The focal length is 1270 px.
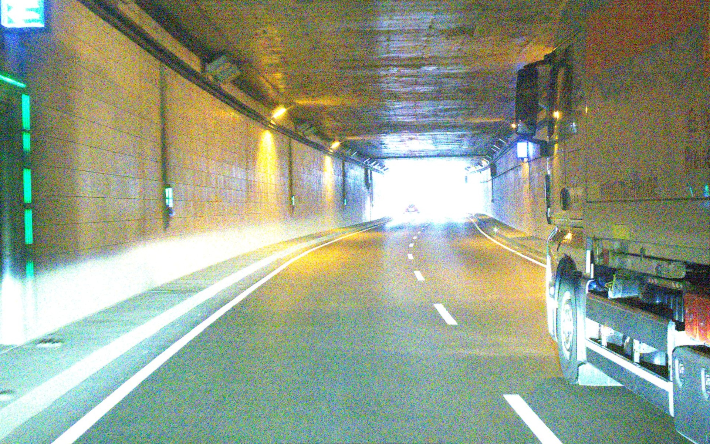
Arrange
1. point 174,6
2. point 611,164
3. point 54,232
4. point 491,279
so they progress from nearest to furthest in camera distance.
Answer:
point 611,164 < point 54,232 < point 174,6 < point 491,279

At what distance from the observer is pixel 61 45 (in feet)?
38.9

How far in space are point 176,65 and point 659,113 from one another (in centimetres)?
1455

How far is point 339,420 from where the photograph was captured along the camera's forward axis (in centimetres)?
878

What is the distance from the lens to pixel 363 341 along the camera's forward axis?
539 inches

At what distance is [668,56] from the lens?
7503mm

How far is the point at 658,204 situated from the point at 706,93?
1.21 m

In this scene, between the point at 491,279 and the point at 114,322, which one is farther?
the point at 491,279

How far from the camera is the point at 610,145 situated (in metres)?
8.94

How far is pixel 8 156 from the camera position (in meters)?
11.0

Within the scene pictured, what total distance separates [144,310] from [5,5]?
5458 millimetres

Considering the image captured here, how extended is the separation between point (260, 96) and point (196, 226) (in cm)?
1227

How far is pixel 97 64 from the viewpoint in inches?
586

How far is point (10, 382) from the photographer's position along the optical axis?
9.42 meters

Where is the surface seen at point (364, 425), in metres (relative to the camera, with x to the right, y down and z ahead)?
(0.08, 1.39, 8.55)

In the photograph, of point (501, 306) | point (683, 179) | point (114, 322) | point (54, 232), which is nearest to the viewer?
point (683, 179)

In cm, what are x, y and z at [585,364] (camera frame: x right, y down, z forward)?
(185, 116, 1009)

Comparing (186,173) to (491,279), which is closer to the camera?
(186,173)

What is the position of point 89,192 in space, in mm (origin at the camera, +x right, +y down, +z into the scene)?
(-2983, -283, 14341)

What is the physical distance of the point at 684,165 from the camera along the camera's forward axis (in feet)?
23.2

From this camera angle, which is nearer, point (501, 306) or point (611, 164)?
point (611, 164)

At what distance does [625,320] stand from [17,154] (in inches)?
233

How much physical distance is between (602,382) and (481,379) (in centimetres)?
132
